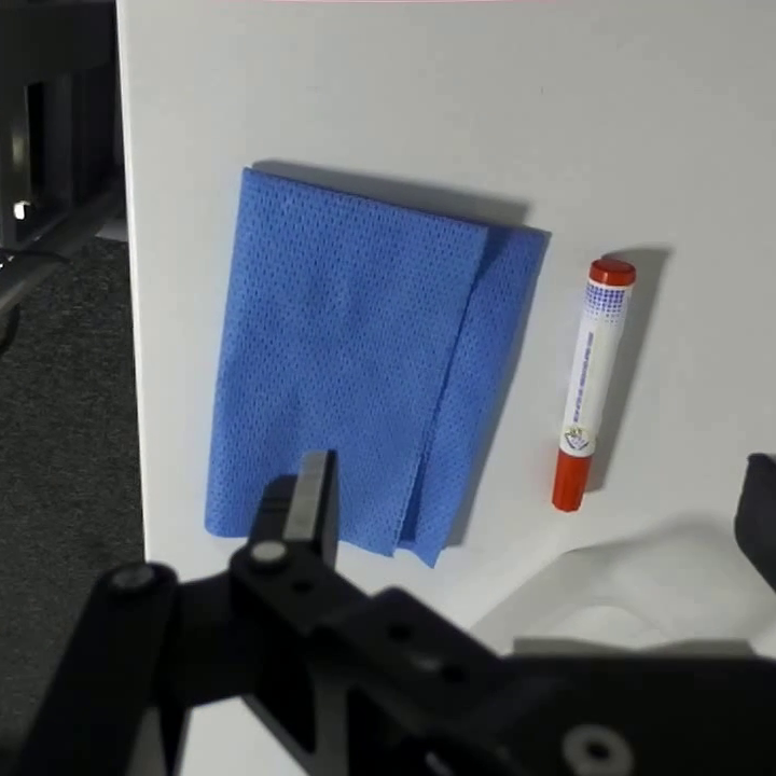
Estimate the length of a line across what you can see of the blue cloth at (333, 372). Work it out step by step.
Actual size ≈ 13.1 cm
Endpoints: (221, 349), (493, 407)
Size in pixels = √((493 - 221)² + (407 - 349)²) = 278 px
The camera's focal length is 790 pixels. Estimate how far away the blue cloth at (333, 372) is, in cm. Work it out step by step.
Distance = focal length · actual size / size in pixels = 790 · 13.1 / 278 = 37.2 cm
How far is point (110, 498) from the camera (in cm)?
154.0
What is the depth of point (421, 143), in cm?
32.9
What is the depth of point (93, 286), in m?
1.335
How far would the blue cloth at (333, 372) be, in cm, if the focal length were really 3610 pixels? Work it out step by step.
Distance = focal length · actual size / size in pixels = 3610 · 13.1 / 278 = 170.1 cm
